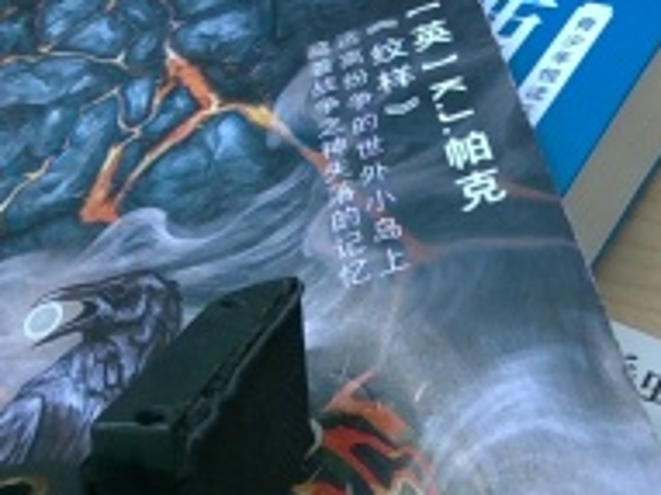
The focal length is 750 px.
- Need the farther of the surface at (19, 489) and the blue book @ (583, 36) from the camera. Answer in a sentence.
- Of the surface at (19, 489) and the blue book @ (583, 36), the more distant from the viewpoint is the blue book @ (583, 36).
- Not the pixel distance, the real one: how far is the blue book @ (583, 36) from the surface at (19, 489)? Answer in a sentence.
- The surface at (19, 489) lies at a distance from the blue book @ (583, 36) of about 12.4 centimetres.
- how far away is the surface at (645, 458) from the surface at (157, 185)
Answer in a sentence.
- The surface at (157, 185) and the surface at (645, 458) are 10.2 centimetres apart.
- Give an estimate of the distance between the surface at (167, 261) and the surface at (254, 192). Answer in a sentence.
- The actual distance between the surface at (167, 261) and the surface at (254, 192) is close to 2.1 centimetres.
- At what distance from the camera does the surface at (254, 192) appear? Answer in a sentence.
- Measured from the camera, the surface at (254, 192) is 14.1 centimetres away.
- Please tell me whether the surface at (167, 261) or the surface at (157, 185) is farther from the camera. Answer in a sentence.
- Of the surface at (167, 261) and the surface at (157, 185), the camera is farther from the surface at (157, 185).
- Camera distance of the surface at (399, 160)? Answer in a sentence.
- From the look of it, the surface at (399, 160) is 13.2 centimetres from the camera.
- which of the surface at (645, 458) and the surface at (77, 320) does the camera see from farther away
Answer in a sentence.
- Of the surface at (645, 458) and the surface at (77, 320), the one sitting further away is the surface at (77, 320).
